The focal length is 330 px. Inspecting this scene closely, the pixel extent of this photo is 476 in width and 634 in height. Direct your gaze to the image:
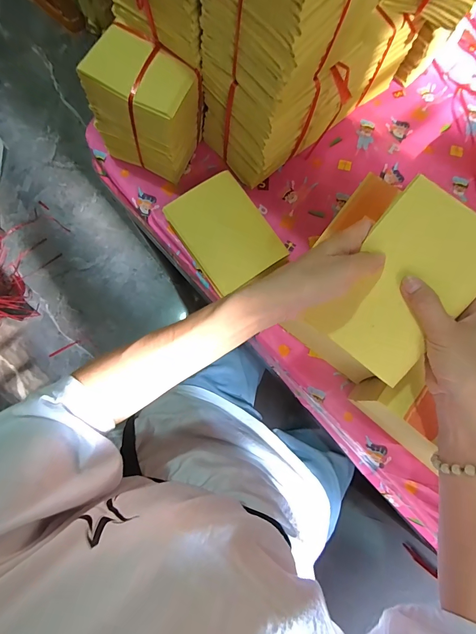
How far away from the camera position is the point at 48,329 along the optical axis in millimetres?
1192

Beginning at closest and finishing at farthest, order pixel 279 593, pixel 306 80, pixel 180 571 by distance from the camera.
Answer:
pixel 180 571 → pixel 279 593 → pixel 306 80

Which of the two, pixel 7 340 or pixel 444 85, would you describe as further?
pixel 7 340

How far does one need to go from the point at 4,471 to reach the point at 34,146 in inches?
58.29

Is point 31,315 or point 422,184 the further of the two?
point 31,315

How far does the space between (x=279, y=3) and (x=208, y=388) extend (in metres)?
0.53

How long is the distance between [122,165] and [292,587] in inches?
22.11

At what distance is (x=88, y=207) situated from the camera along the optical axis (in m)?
1.28

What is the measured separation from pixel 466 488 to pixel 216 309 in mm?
265

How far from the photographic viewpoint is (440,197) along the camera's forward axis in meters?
0.27

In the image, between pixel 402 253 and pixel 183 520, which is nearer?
pixel 183 520

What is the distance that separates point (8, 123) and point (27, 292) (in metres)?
0.71

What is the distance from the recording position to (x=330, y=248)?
270 mm

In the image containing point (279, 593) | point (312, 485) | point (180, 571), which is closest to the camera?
point (180, 571)

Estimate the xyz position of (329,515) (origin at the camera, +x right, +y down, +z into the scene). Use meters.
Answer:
(0.160, 0.350, 0.577)

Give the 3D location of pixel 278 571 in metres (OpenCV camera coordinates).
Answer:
(0.031, 0.195, 0.251)

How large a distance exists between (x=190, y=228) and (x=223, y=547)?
1.253ft

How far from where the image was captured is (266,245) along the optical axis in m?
0.48

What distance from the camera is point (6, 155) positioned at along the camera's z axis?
1.27m

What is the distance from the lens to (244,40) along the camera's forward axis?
1.057 feet

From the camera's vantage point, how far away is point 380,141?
1.822 ft

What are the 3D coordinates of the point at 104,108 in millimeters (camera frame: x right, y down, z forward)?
(-171, -267, 419)

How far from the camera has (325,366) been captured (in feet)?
1.53
